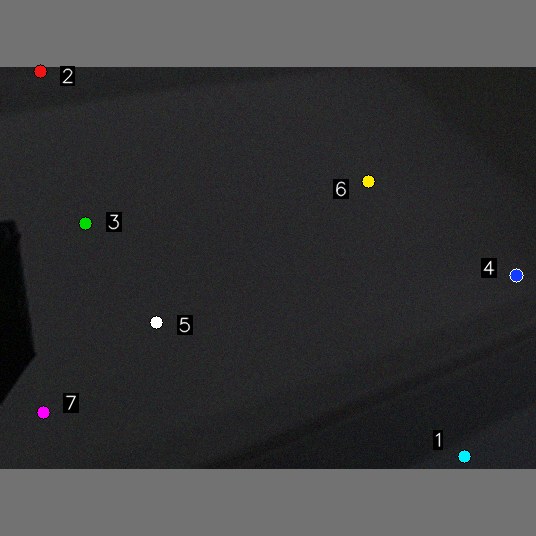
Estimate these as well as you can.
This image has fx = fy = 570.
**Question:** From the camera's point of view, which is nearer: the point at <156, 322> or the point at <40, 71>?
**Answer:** That's the point at <156, 322>.

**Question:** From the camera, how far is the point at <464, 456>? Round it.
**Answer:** Approximately 6 in.

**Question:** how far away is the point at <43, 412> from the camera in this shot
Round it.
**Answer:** Maybe 6 in.

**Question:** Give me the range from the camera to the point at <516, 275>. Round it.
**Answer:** Maybe 8 in.

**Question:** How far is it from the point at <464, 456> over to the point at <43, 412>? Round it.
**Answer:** It comes to 5 in.

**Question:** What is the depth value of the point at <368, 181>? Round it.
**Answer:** Maybe 9 in.

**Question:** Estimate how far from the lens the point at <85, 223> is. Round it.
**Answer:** The camera is 8 in from the point at <85, 223>.

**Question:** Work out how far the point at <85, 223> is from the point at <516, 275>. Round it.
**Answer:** About 6 in.

